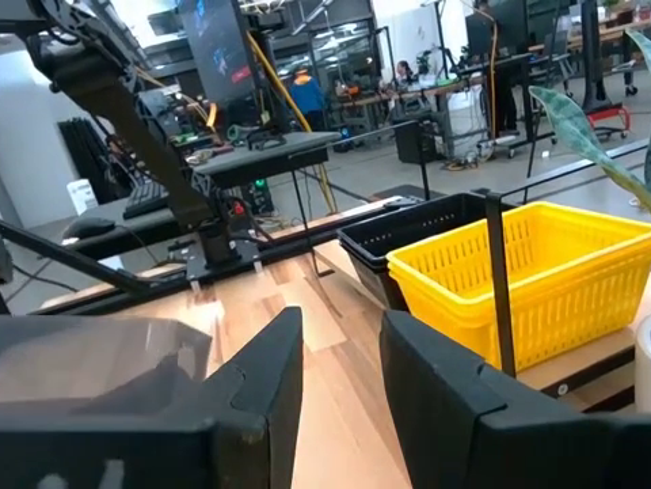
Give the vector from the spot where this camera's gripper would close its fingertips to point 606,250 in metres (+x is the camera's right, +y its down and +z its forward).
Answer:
(0.170, -0.015, 0.172)

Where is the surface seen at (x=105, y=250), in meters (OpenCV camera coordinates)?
(-0.492, 0.014, 0.955)

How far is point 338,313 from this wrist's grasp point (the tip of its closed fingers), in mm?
430

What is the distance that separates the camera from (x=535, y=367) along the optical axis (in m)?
0.300

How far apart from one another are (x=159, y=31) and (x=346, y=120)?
175.5 centimetres

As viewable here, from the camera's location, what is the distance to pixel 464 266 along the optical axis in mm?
376

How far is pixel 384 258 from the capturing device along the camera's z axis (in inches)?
14.41

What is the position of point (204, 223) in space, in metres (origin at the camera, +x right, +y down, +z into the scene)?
(-0.198, -0.034, 0.706)

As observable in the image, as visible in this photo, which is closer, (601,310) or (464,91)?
(601,310)

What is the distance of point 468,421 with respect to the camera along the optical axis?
0.063 m

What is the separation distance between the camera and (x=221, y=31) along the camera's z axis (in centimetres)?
109.5

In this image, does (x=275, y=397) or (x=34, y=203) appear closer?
(x=275, y=397)

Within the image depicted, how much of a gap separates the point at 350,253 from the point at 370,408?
143 mm

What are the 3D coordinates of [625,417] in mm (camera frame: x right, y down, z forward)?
(25, 15, 38)

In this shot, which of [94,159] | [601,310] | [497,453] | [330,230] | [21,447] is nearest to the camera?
[21,447]

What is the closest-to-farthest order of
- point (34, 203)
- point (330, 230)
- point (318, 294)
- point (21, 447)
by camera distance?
point (21, 447)
point (318, 294)
point (330, 230)
point (34, 203)

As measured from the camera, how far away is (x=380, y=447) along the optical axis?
0.326 metres

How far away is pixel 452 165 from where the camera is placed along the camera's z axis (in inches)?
145.39

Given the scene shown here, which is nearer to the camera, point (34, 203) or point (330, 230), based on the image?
point (330, 230)

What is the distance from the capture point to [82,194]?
304.7 cm

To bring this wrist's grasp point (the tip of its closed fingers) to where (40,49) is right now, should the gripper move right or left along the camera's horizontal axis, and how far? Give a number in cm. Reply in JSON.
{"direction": "left", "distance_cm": 31.6}

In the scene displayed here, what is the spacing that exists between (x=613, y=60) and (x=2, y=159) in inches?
226.05

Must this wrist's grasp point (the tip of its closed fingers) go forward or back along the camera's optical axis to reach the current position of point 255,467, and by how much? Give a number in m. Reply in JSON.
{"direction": "back", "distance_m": 0.062}

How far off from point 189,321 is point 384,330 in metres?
0.542

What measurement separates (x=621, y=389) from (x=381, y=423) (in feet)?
0.546

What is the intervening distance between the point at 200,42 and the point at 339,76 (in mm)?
2921

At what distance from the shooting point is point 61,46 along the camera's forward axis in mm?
469
